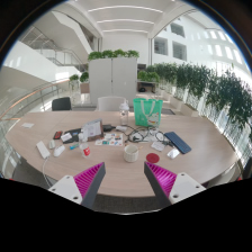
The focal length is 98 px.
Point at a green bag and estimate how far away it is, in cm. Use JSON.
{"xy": [148, 110], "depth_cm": 85.5}
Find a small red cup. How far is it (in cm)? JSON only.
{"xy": [153, 160], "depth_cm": 58.9}
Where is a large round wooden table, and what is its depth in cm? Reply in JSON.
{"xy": [118, 174], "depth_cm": 49.8}
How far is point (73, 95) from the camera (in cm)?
332.7
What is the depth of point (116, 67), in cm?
265.9
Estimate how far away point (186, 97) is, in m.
2.96
